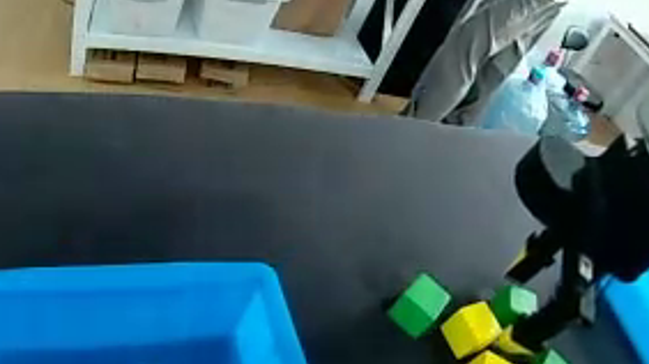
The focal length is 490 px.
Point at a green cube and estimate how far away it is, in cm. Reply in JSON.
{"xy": [424, 298], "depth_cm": 34.1}
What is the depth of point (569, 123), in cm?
171.0
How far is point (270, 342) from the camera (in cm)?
24.5
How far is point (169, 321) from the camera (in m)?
0.254
